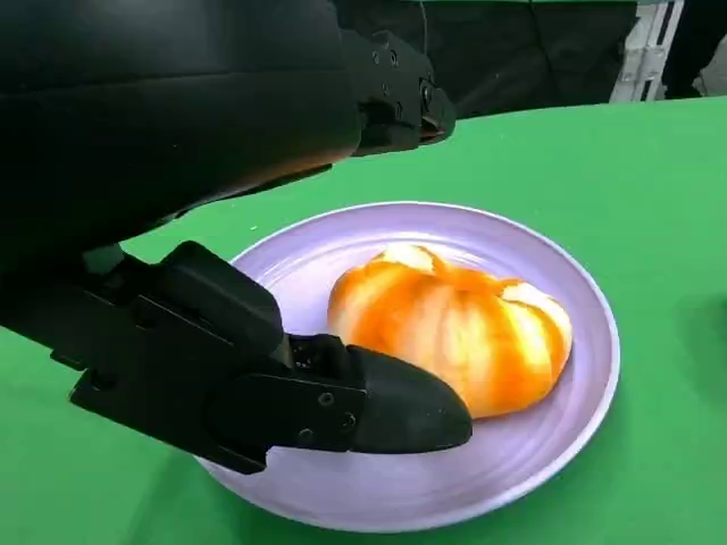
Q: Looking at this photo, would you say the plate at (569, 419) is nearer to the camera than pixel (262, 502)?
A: no
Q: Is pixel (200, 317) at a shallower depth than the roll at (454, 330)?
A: yes
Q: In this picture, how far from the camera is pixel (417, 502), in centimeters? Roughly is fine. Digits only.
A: 16
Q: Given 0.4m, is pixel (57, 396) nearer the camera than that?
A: yes
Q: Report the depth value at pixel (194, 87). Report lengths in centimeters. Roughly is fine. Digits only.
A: 6
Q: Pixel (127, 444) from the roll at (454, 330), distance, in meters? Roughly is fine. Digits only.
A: 0.15
